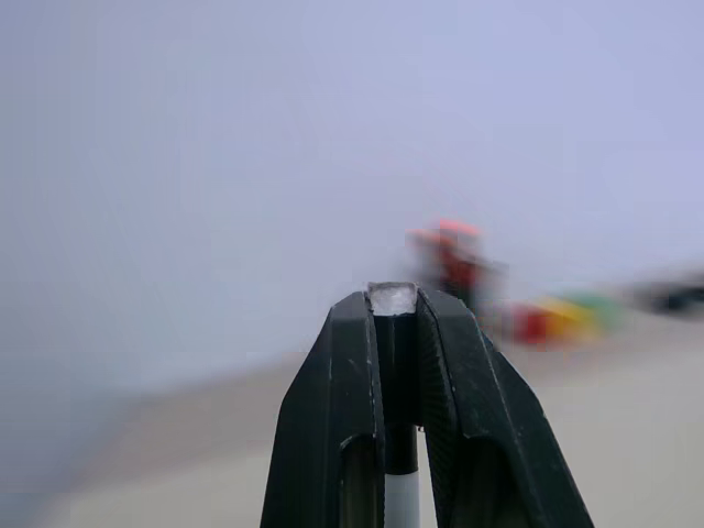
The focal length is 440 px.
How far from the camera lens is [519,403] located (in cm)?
6.3

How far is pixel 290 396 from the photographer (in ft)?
0.219

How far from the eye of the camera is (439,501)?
68 mm

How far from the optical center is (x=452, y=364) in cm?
6.7

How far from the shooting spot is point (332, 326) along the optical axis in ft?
0.255

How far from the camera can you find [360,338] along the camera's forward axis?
74 millimetres

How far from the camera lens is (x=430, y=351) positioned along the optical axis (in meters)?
0.075

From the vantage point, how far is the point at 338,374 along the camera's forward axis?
2.64 inches

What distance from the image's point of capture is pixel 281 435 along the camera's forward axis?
0.063 meters
